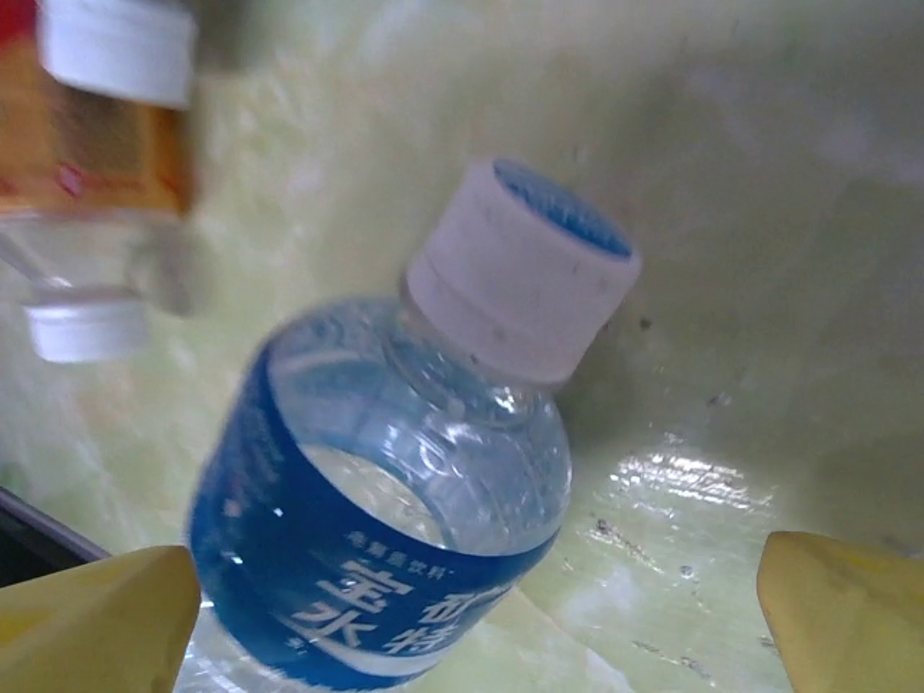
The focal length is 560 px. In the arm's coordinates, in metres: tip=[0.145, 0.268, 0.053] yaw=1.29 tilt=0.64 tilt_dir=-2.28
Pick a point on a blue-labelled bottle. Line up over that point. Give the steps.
Blue-labelled bottle: pixel (386, 480)
Going straight down, the gripper lands at: (476, 567)
Offset right in the image ≈ -0.008 m
Offset up in the image ≈ 0.018 m
Image right, in the arm's axes = (cos(yaw), sin(yaw)) = (cos(1.29), sin(1.29)) = (0.277, 0.961)
Image up, in the arm's axes = (-sin(yaw), cos(yaw)) = (-0.961, 0.277)
Move = offset right × image right + offset up × image up = -0.008 × (0.277, 0.961) + 0.018 × (-0.961, 0.277) = (-0.020, -0.003) m
New position = tip + move = (0.145, 0.268) + (-0.020, -0.003) = (0.125, 0.265) m
Distance to move = √((-0.020)² + (-0.003)²) = 0.02022 m
Lined up before the move (within 0.02 m)? 0.02022 ≥ 0.02, so no
